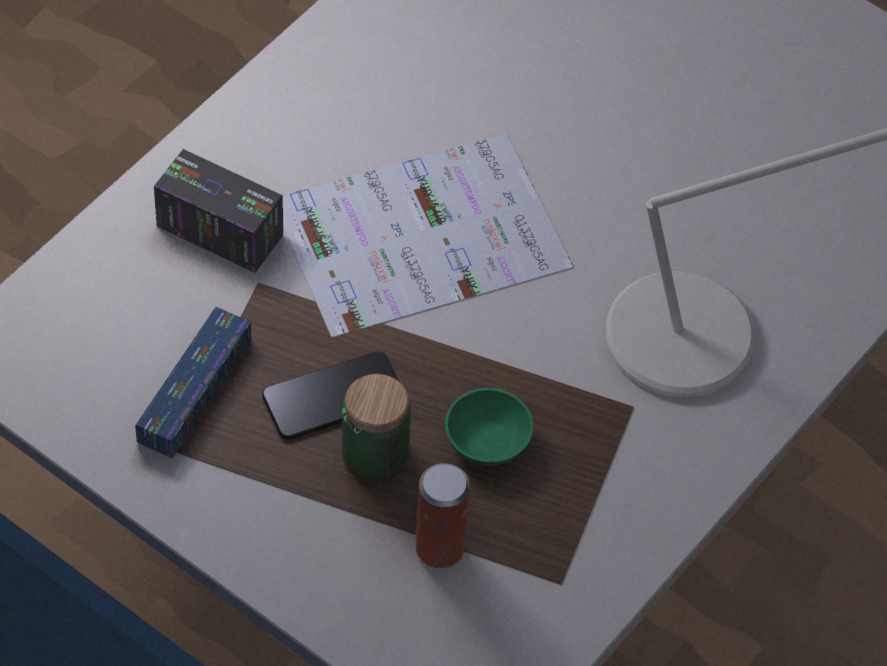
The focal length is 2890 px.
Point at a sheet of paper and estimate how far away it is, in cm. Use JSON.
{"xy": [421, 234], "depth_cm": 335.9}
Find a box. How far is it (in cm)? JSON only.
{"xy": [218, 211], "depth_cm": 327.4}
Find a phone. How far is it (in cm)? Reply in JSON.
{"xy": [319, 395], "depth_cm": 321.6}
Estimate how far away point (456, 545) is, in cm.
307.0
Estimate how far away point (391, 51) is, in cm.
352.1
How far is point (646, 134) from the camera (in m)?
3.46
